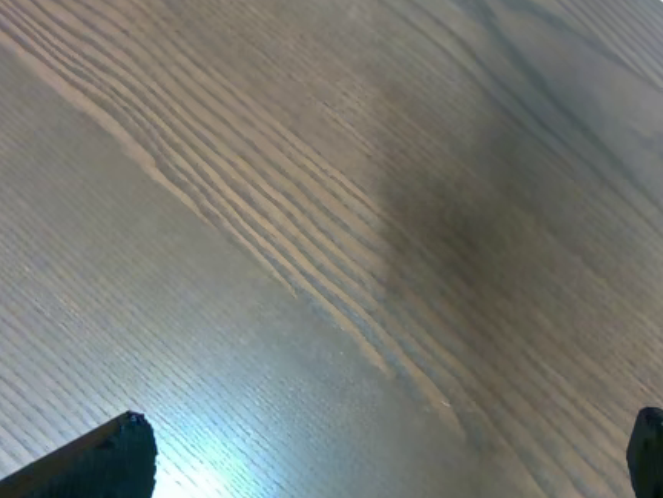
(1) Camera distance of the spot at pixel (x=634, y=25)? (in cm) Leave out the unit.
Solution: 36.0
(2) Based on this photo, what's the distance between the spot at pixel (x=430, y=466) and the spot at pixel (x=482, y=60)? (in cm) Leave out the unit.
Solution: 27.8
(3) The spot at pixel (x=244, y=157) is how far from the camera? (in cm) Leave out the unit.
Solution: 33.6
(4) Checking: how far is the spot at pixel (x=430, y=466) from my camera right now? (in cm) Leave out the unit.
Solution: 29.7
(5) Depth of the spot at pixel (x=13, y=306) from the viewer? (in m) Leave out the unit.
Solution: 0.315
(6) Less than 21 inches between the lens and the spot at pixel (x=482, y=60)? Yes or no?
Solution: Yes
